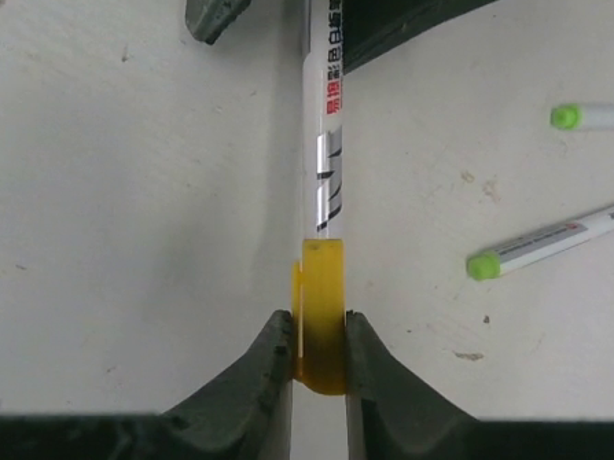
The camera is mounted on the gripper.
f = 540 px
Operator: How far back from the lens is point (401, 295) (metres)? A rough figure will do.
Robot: 0.19
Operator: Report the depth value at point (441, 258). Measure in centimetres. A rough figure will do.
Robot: 20
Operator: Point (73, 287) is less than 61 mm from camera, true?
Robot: No.
